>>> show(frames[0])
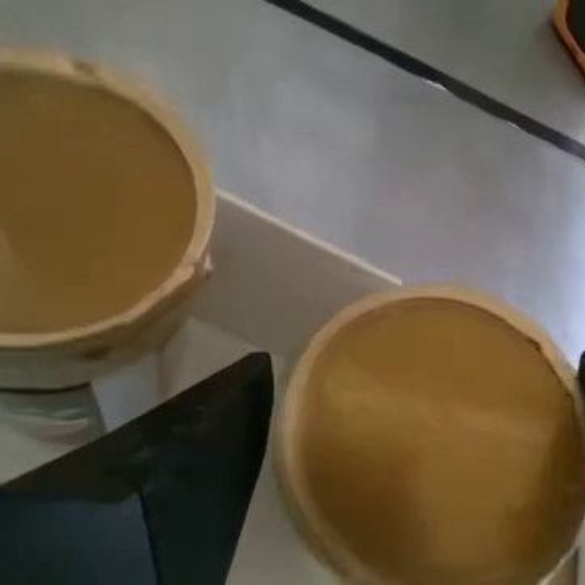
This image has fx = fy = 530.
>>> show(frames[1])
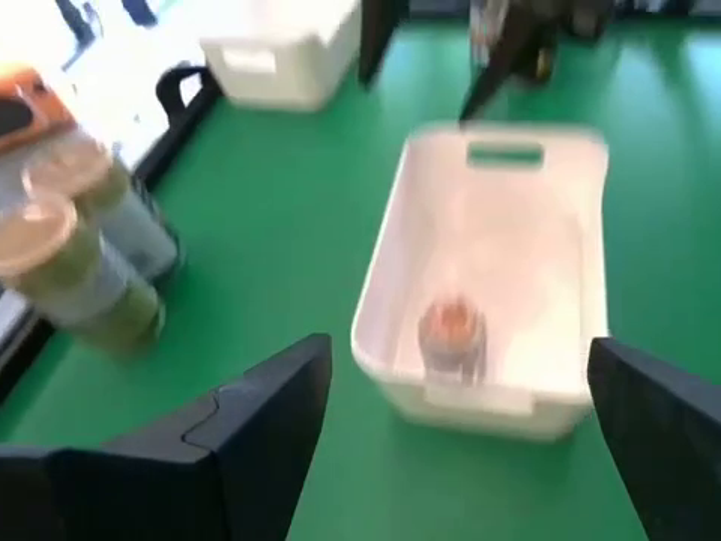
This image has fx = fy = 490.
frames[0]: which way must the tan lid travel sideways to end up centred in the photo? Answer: left
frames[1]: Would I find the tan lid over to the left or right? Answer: left
